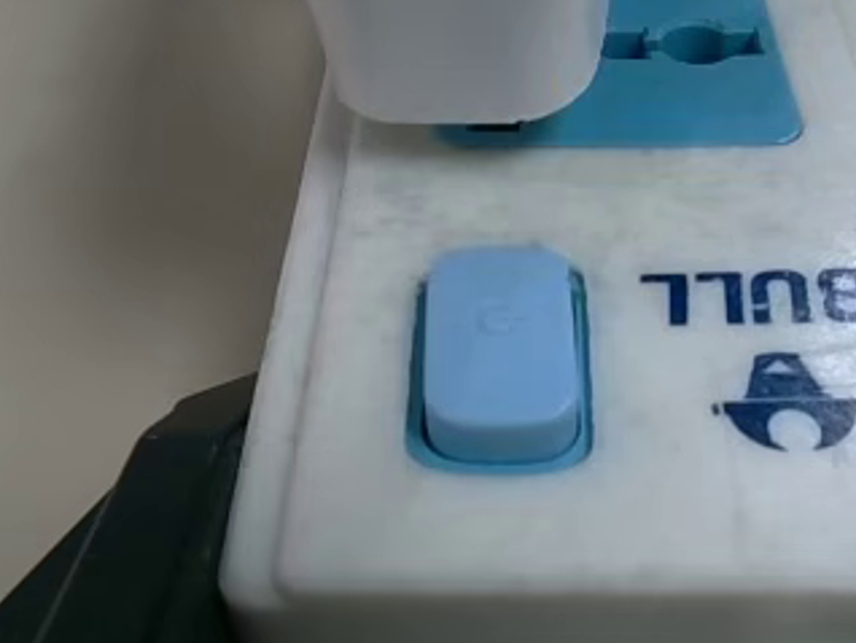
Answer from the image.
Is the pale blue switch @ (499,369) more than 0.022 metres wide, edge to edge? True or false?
false
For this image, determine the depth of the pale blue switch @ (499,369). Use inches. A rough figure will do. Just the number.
3
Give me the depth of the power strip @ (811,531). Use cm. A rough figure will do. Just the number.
7
